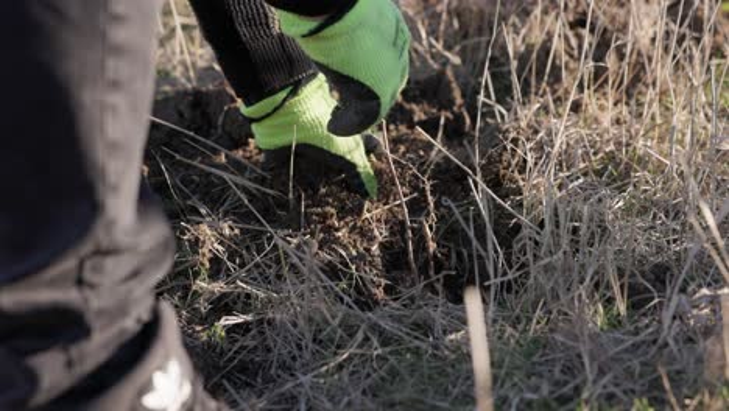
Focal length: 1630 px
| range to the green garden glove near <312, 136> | 1.41 m |
